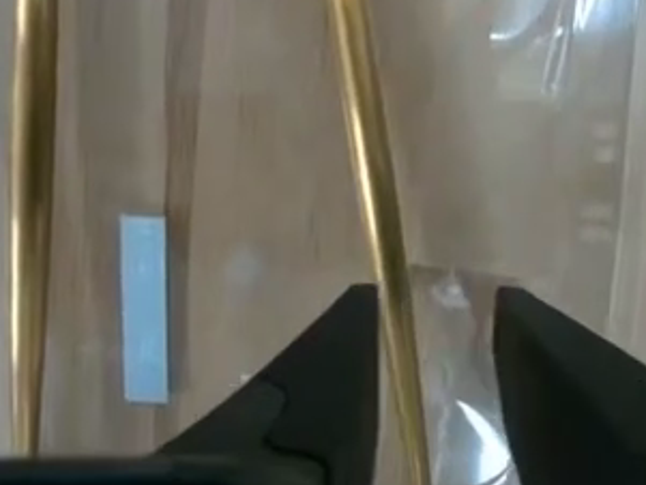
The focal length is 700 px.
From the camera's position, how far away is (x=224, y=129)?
135 millimetres

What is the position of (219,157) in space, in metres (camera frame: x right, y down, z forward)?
(-0.020, -0.017, 0.136)

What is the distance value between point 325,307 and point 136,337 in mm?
40

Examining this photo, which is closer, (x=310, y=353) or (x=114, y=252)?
(x=310, y=353)

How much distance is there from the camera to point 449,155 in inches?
5.19

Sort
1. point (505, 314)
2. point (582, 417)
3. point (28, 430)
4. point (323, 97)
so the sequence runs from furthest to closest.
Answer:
point (28, 430) → point (323, 97) → point (505, 314) → point (582, 417)

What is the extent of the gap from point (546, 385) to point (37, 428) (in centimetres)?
11.6

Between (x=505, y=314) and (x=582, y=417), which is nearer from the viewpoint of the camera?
(x=582, y=417)

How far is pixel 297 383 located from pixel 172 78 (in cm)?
8.0

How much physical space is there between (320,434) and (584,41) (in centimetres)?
9.4

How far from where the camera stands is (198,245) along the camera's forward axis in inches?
5.60

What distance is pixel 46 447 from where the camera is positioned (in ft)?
0.52

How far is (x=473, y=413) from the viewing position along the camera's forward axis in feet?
0.48

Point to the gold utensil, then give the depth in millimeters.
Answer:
(353, 123), 131 millimeters

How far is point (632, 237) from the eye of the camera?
0.13 m

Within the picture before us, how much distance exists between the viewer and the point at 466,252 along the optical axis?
0.14 metres

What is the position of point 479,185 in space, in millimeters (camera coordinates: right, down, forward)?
(31, -11, 133)

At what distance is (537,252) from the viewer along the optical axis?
13.6 centimetres
